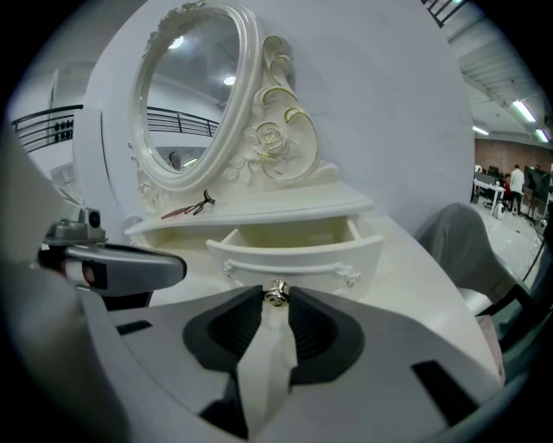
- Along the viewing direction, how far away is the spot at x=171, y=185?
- It's about 30.9 cm away.
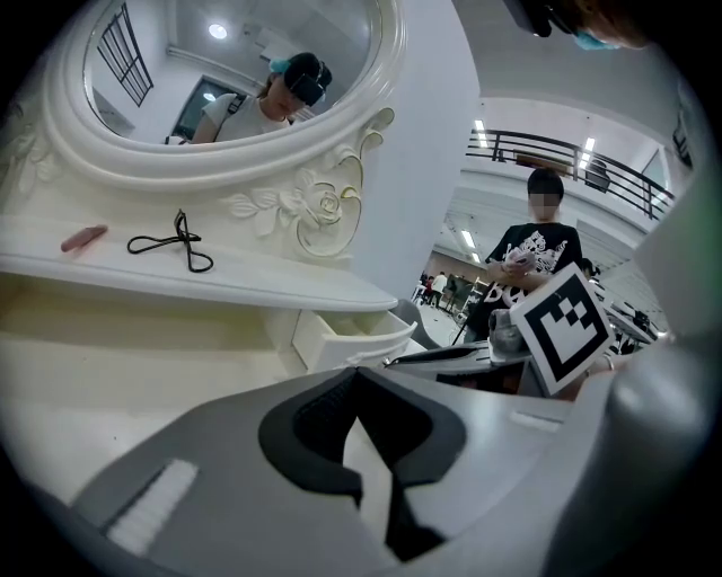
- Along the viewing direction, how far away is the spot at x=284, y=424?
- It's about 4.9 cm away.
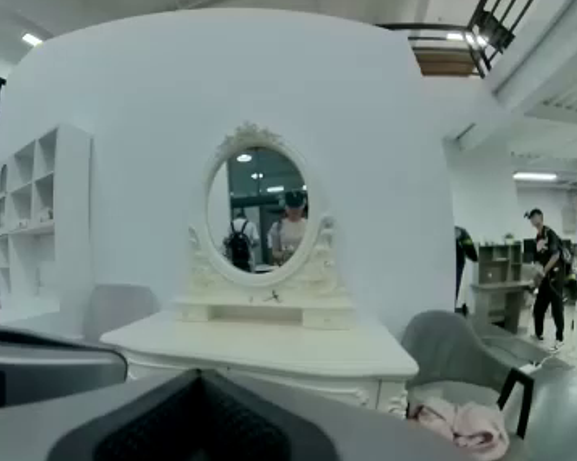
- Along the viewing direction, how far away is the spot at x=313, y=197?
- It's about 100.6 cm away.
